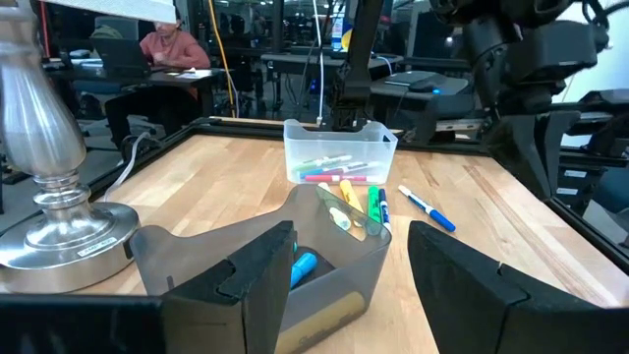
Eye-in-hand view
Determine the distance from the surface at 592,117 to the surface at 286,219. 12.9 inches.
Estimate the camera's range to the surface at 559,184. 27.9 inches.
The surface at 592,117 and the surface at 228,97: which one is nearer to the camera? The surface at 592,117.
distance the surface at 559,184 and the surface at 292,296 29.5 inches.
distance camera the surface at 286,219 14.6 inches.
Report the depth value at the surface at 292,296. 8.6 inches.
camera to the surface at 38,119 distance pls 10.6 inches.
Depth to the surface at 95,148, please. 102.5 inches.
